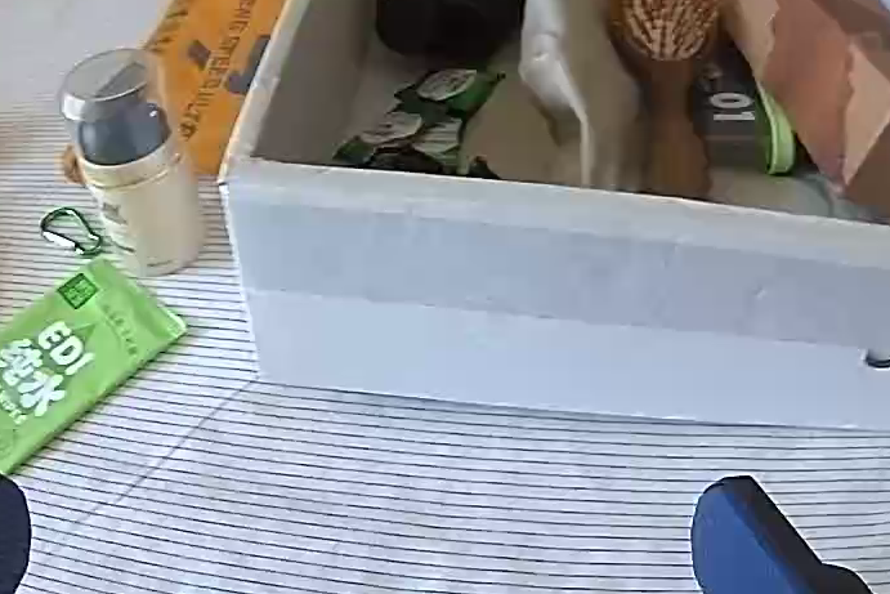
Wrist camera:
In image terms, the vertical direction the bottle must move to reach the box seen at (622, 312) is down.
Measured against the bottle, the box seen at (622, 312) falls to the right in the image.
